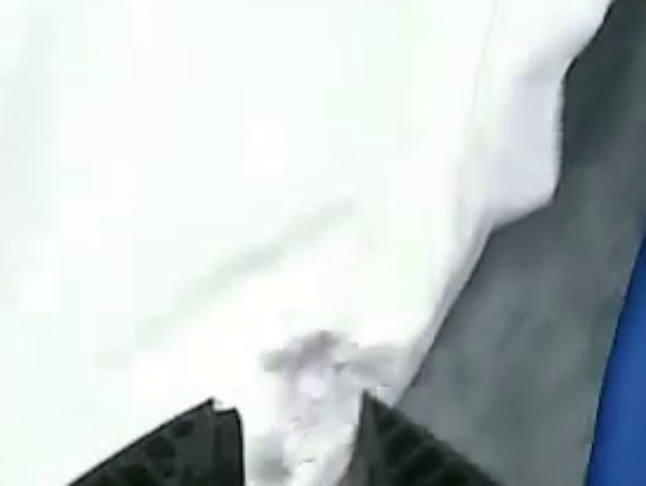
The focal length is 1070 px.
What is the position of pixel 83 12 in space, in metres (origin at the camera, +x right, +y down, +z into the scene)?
(-0.046, -0.044, 0.208)

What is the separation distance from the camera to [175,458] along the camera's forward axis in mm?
119

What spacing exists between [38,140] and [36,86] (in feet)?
0.034

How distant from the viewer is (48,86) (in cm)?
21.0

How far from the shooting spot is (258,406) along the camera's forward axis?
225 millimetres

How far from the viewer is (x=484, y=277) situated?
0.221 metres

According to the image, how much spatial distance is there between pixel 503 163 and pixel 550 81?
18mm

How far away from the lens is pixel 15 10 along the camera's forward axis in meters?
0.207

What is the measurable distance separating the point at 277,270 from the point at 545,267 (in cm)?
5.5

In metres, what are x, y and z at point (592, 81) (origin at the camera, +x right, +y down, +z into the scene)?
(0.053, -0.032, 0.214)

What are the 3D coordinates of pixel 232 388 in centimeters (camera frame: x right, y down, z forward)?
(-1.9, 3.1, 22.4)

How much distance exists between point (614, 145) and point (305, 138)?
6.2 cm

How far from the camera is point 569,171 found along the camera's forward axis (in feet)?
0.712

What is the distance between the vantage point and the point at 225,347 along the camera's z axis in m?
0.222

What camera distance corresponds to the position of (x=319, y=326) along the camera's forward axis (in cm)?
22.1

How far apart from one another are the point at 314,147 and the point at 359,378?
49mm

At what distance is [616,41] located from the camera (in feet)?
0.696
